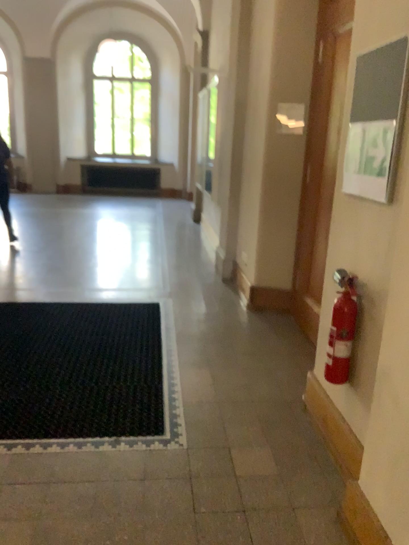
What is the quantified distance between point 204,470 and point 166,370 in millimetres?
941

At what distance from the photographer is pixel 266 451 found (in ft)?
7.15

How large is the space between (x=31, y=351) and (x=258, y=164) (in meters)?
2.32

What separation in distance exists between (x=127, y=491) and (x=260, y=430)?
76 cm

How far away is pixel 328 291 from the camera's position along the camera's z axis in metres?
2.16

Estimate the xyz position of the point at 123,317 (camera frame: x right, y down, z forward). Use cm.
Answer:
(-66, 42, 375)

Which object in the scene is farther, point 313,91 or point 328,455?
point 313,91

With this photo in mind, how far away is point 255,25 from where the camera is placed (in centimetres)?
401

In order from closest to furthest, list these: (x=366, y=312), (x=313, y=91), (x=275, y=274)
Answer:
(x=366, y=312), (x=313, y=91), (x=275, y=274)

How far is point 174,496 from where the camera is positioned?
188cm

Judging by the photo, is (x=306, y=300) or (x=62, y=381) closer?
(x=62, y=381)

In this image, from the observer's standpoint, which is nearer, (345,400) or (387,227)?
(387,227)

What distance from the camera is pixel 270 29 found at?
3539mm

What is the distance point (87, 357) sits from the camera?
3.03 metres

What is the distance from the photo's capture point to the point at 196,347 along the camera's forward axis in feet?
10.7

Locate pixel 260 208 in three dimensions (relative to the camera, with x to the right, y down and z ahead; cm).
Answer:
(48, -49, 388)

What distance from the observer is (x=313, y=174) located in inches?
141

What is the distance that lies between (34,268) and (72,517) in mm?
3601

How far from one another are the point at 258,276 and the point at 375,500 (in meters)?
2.57

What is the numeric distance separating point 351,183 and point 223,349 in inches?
63.8

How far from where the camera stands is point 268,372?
295cm

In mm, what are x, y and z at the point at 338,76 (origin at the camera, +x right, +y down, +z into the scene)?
(660, -929, 2238)

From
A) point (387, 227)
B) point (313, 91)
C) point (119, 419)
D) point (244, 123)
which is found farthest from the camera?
point (244, 123)
